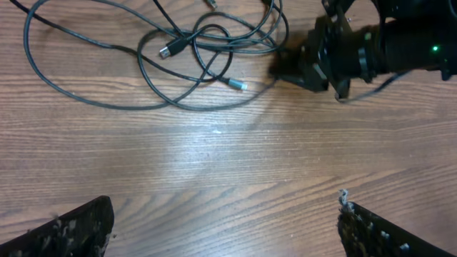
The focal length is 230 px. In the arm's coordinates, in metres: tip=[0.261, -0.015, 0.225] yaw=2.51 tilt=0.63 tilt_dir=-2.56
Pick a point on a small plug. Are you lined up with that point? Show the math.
Small plug: at (176, 45)
Spot straight below the gripper: (185, 174)
Error right in the image ~ -0.020 m
Error up in the image ~ 0.183 m
Image right, in the arm's axes = (cos(yaw), sin(yaw)) = (cos(2.51), sin(2.51)) = (-0.807, 0.590)
Image up, in the arm's axes = (-sin(yaw), cos(yaw)) = (-0.590, -0.807)
Move = error right * image right + error up * image up = -0.020 * (-0.807, 0.590) + 0.183 * (-0.590, -0.807) = (-0.092, -0.159) m
Goal = tip + move = (0.261, -0.015) + (-0.092, -0.159) = (0.169, -0.174) m
Length of the move = sqrt((-0.092)**2 + (-0.159)**2) = 0.184 m
Lined up (within 0.02 m)? 0.184 >= 0.02, so no
